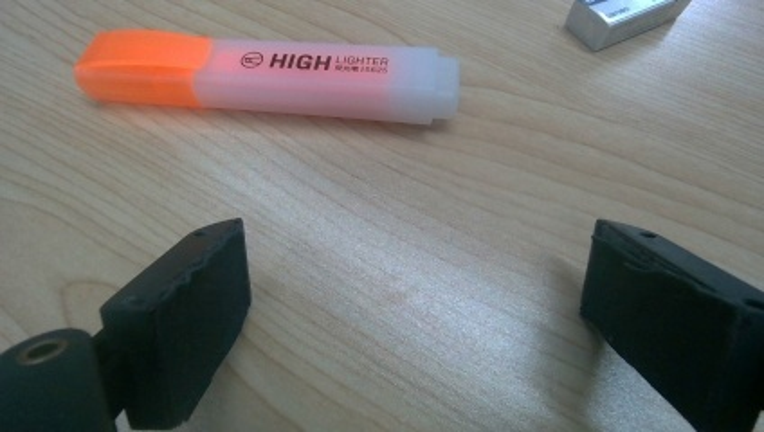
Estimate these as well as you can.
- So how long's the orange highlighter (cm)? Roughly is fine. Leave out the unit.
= 12
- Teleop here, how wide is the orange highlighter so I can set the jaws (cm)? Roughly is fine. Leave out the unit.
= 2
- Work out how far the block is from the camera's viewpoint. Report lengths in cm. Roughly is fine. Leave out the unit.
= 13
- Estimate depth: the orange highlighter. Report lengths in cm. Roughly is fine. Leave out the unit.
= 12
